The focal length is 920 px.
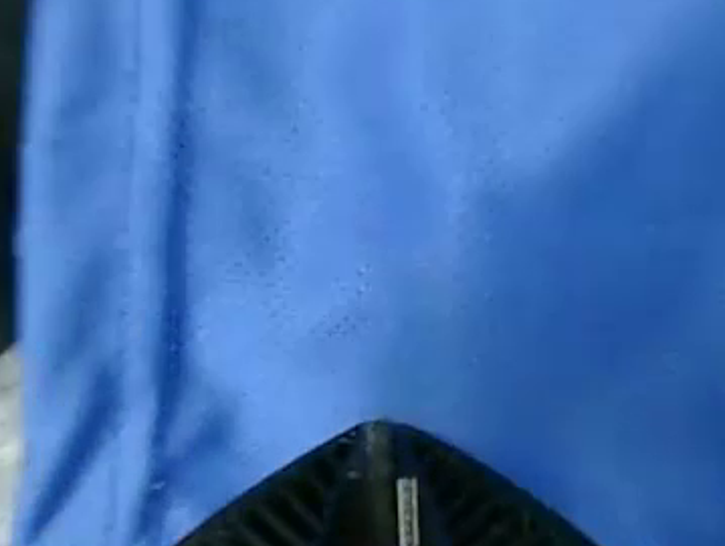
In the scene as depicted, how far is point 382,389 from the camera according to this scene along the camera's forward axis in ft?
0.491

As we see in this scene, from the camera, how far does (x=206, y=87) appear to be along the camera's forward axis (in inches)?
5.47

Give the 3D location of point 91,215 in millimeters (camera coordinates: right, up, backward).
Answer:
(-41, 9, -143)

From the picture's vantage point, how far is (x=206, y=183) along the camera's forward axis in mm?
143

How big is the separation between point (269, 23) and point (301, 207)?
0.091 feet

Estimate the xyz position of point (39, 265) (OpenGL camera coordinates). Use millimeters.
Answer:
(-48, 1, -142)

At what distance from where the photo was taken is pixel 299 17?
0.449ft

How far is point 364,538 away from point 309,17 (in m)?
0.075

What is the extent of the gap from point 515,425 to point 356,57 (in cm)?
6.3

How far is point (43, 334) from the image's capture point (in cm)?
14.4

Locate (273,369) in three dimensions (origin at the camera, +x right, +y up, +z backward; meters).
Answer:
(-0.014, -0.016, -0.150)

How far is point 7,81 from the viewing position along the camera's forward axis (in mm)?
140

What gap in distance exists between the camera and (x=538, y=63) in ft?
0.444

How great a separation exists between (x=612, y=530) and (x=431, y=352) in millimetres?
42

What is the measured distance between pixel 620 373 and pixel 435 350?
0.099 ft

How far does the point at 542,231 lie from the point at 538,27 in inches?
1.20

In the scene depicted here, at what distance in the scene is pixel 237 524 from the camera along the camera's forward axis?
0.344 ft

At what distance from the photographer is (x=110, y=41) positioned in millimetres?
137
